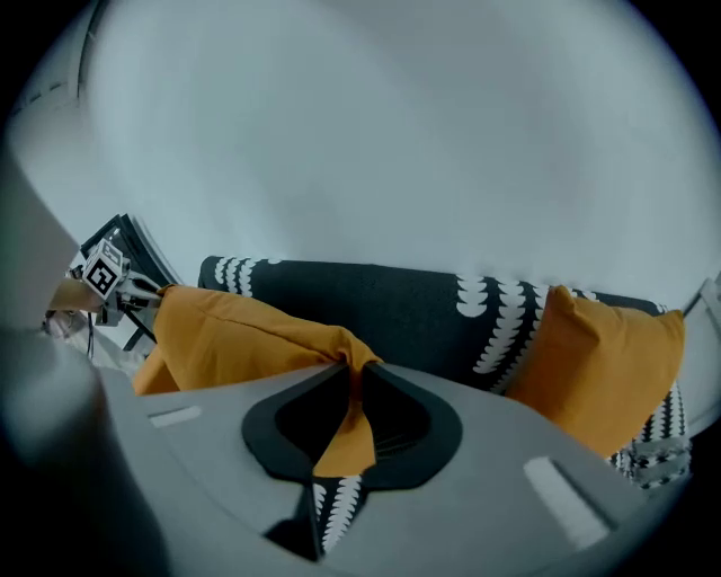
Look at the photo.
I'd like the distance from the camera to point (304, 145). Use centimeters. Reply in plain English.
The depth is 19.2 centimetres.
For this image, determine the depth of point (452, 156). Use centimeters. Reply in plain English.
Estimated at 15.5 centimetres.
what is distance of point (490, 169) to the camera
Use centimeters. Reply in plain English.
Roughly 14.8 centimetres from the viewpoint.
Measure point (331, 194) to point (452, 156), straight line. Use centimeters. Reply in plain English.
Estimated: 16.8 centimetres.
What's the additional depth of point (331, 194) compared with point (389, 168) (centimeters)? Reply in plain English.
4.4 centimetres, approximately.
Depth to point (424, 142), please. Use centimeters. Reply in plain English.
Somewhere near 15.6 centimetres.
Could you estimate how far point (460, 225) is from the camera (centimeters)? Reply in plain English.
20.6 centimetres, roughly.
